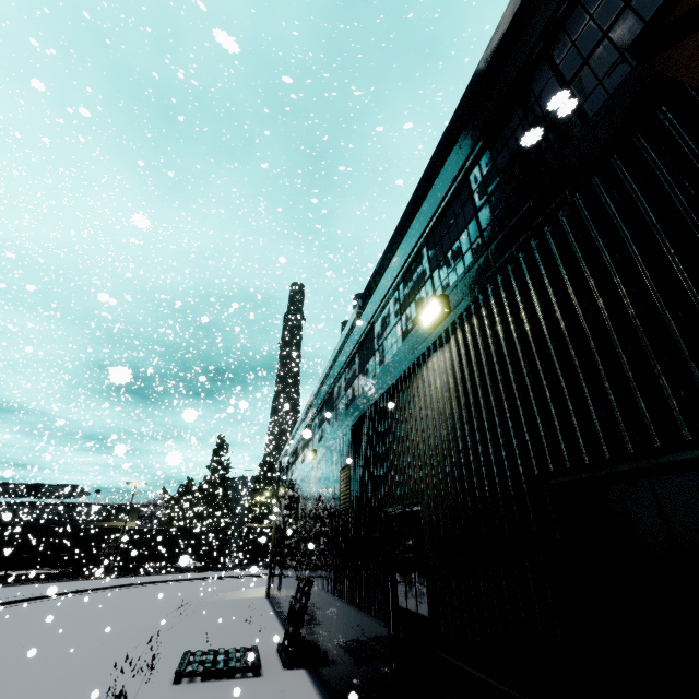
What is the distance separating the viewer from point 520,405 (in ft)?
10.1

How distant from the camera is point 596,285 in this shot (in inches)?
99.0

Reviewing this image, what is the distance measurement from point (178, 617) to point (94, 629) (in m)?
3.16

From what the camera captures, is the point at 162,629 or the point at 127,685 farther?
the point at 162,629

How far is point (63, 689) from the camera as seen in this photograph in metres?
8.37

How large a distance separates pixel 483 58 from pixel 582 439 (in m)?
4.49

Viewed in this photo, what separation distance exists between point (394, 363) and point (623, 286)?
13.0 feet

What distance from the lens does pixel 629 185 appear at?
7.79 feet

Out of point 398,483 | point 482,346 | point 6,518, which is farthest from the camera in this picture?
point 6,518

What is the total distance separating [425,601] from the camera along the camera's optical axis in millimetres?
4434

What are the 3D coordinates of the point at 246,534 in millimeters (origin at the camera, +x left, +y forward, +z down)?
(13981, 47344, 25077)

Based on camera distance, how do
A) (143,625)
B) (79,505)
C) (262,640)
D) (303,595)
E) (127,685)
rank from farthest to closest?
(79,505) → (143,625) → (262,640) → (303,595) → (127,685)

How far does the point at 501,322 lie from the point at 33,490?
67574mm

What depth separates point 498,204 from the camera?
13.2 feet

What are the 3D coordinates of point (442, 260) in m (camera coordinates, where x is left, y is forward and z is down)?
(-1.38, 5.18, -1.32)

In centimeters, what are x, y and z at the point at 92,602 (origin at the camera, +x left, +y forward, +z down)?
(1525, 2072, 1499)

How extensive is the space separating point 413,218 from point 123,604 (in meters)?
25.9

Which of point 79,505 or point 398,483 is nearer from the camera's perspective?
point 398,483

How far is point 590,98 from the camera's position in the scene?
9.74 feet

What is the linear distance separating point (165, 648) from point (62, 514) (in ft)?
164

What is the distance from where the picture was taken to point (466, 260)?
4535 mm

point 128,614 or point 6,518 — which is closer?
point 6,518

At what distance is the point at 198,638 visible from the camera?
38.6ft
